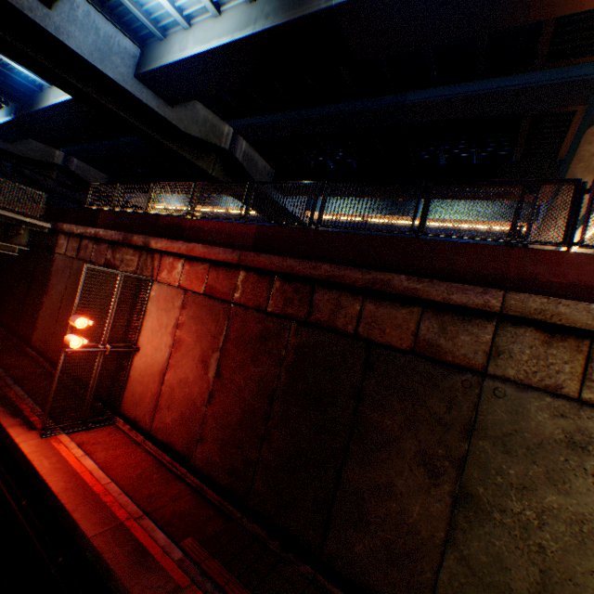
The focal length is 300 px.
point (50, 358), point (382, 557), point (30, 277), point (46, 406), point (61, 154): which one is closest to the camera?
point (382, 557)

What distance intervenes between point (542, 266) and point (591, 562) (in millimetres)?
4343

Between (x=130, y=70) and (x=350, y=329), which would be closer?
(x=350, y=329)

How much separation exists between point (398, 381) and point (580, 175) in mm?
13725

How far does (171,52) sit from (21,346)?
1532cm

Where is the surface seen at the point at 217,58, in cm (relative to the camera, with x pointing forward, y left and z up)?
(1176, 314, 942)

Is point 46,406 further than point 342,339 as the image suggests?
Yes

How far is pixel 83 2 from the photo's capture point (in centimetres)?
1201

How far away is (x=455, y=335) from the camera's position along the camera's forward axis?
5398 millimetres

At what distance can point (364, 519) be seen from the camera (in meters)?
5.76

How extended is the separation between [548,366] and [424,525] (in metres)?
3.46

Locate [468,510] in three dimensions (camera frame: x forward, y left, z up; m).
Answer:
(4.97, -2.86, -3.58)

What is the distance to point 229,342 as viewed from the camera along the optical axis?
8.12 m

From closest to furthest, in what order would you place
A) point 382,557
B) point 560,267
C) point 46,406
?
point 560,267, point 382,557, point 46,406

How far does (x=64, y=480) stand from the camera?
6.87 meters

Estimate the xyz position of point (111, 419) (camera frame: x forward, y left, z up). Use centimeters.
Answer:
(998, 622, -410)

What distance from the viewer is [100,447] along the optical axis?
838 centimetres

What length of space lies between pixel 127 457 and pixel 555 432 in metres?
9.74

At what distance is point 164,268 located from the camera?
9977 millimetres

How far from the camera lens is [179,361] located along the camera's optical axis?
356 inches

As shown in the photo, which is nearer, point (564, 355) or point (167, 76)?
point (564, 355)

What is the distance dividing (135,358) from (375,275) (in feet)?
28.1

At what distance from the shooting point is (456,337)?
17.7 ft
